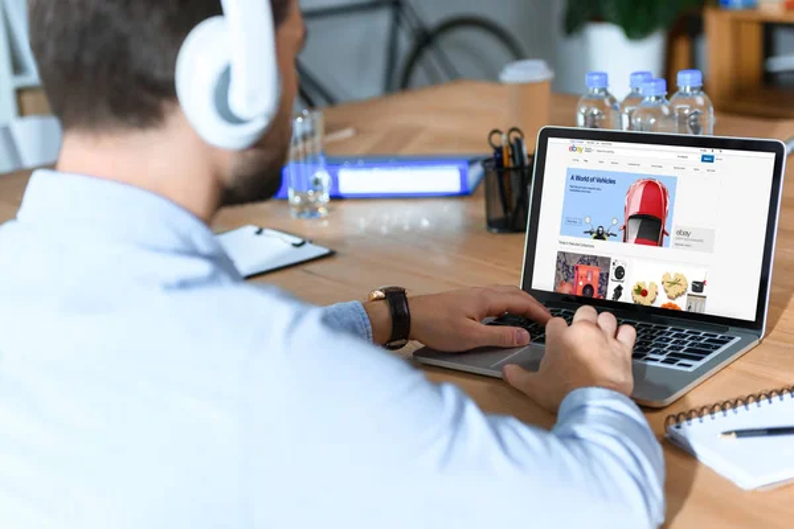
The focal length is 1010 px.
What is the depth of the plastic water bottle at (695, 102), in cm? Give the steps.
Opposite edges: (682, 69), (699, 134)
Physical span across the view ≈ 12.3 cm
Span in pixels = √((699 - 682)² + (134 - 69)²) = 67 px
Distance = focal length · physical span / span in pixels = 1010 · 12.3 / 67 = 185.4 cm
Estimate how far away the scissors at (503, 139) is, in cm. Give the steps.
Opposite edges: (487, 139), (524, 136)
Physical span across the view ≈ 8.1 cm
Span in pixels = √((524 - 487)² + (139 - 136)²) = 37 px
Distance = focal length · physical span / span in pixels = 1010 · 8.1 / 37 = 221.1 cm
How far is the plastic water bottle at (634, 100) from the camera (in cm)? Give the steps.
Opposite edges: (648, 71), (621, 129)
Physical span across the view ≈ 11.7 cm
Span in pixels = √((648 - 621)² + (129 - 71)²) = 64 px
Distance = focal length · physical span / span in pixels = 1010 · 11.7 / 64 = 184.6 cm
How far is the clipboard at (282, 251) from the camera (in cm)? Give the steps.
Opposite edges: (241, 275), (333, 251)
Physical span across the view ≈ 16.0 cm
Span in pixels = √((333 - 241)² + (275 - 251)²) = 95 px
Distance = focal length · physical span / span in pixels = 1010 · 16.0 / 95 = 170.1 cm
